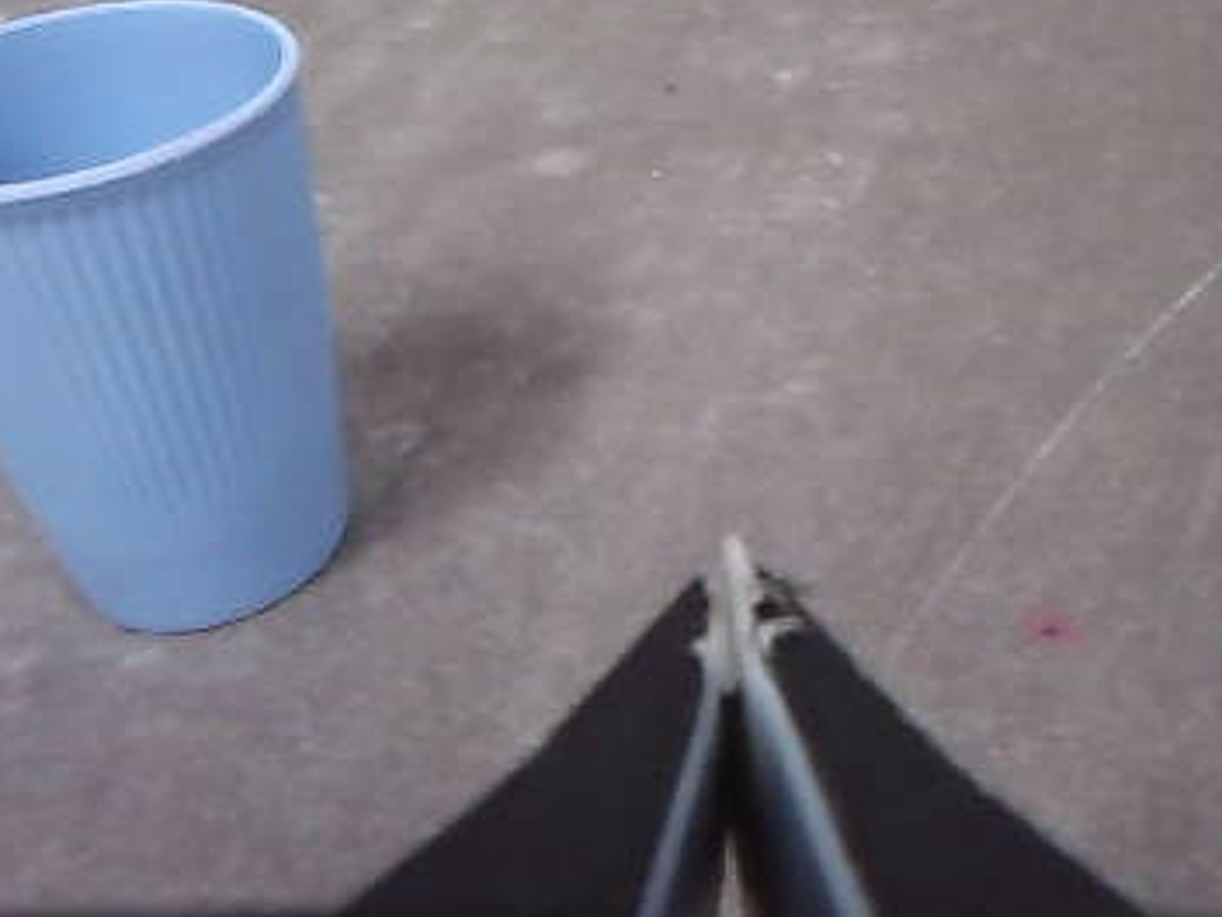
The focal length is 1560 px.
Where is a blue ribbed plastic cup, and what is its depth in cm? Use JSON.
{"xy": [102, 303], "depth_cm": 26.9}
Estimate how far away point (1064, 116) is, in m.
0.465
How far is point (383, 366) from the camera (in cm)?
39.0
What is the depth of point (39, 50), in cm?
31.9
